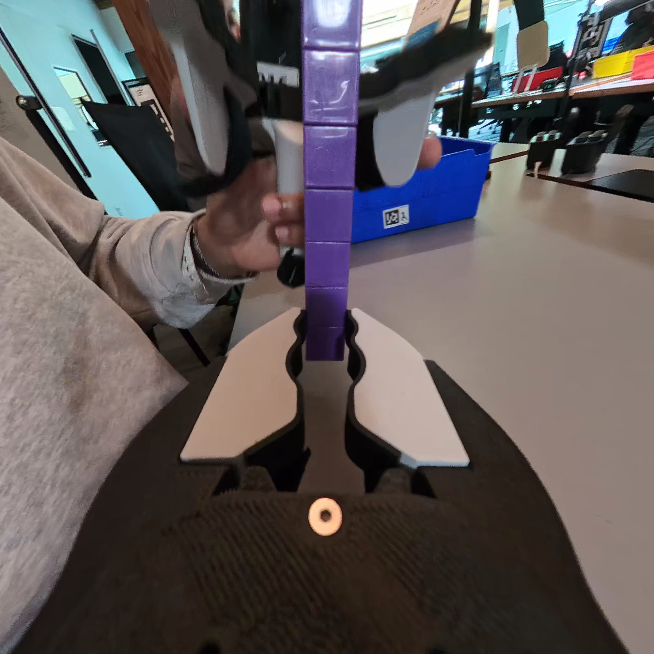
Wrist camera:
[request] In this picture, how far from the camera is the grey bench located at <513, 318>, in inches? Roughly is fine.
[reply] The grey bench located at <513, 318> sits about 10 inches away.
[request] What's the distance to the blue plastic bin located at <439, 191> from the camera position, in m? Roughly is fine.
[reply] Somewhere near 0.42 metres.
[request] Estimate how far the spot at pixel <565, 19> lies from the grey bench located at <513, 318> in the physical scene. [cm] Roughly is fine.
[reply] That's roughly 694 centimetres.
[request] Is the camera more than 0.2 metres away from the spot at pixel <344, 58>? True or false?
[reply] False.
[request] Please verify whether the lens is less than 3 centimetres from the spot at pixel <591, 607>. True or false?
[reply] False.
